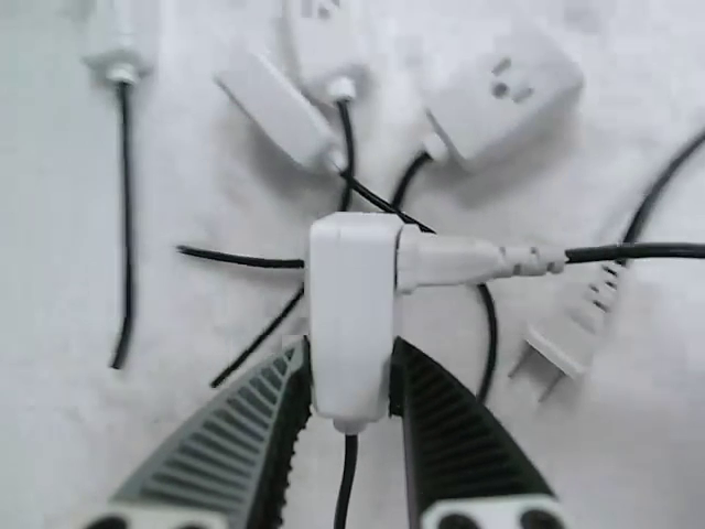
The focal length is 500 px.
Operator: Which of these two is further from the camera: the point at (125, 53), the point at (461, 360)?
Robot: The farther one is the point at (125, 53).
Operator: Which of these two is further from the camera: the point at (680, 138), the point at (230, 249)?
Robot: The farther one is the point at (230, 249).
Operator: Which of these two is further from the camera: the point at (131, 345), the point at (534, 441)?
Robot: The farther one is the point at (131, 345).
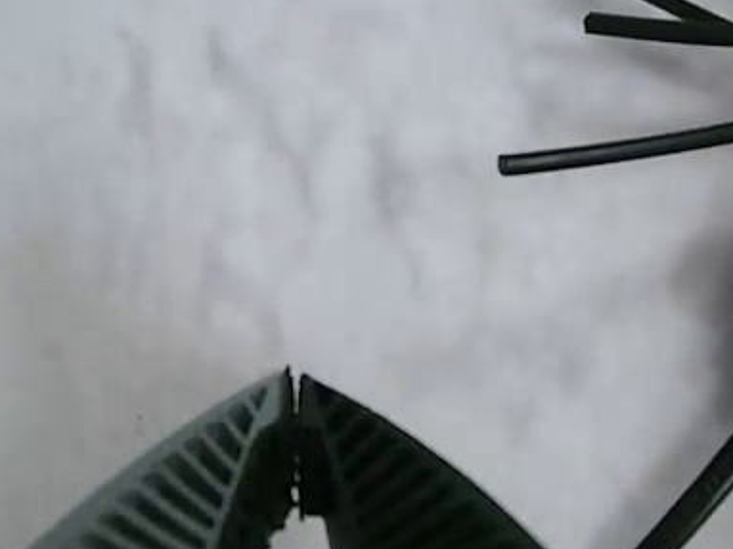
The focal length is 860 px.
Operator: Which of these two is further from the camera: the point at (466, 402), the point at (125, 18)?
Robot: The farther one is the point at (125, 18).
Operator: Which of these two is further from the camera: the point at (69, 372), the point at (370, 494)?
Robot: The farther one is the point at (69, 372).
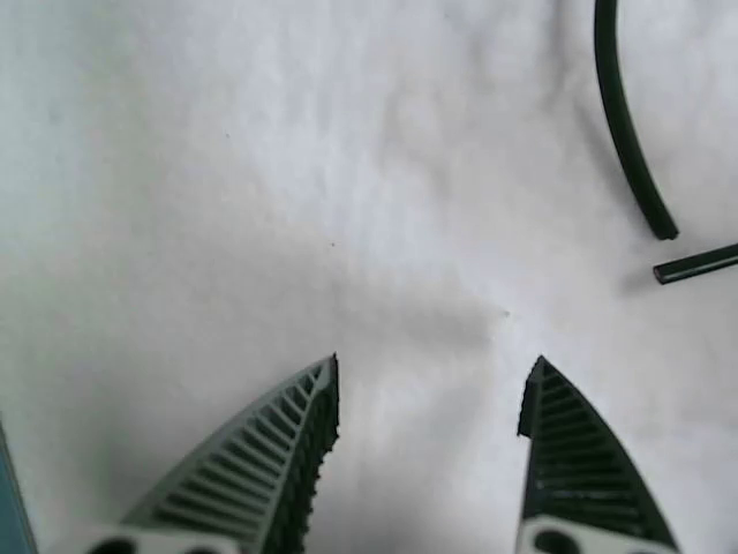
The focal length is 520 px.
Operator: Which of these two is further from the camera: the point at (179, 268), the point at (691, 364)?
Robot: The farther one is the point at (179, 268).
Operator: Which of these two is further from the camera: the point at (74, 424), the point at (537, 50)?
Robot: The farther one is the point at (74, 424).
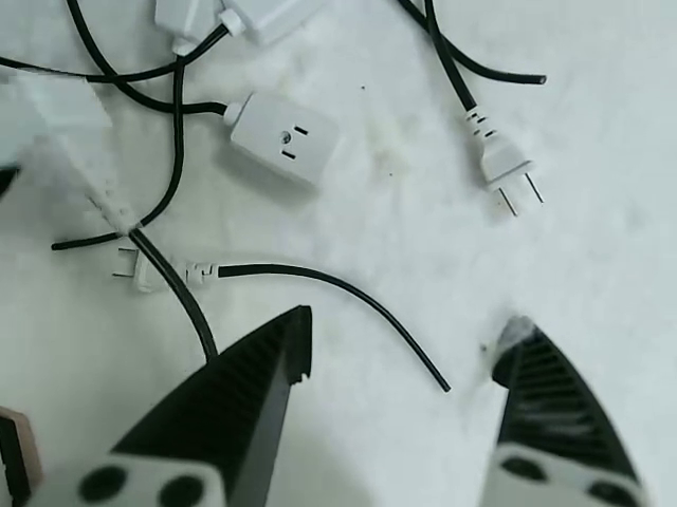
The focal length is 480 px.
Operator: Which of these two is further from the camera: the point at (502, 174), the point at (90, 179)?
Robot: The farther one is the point at (502, 174).
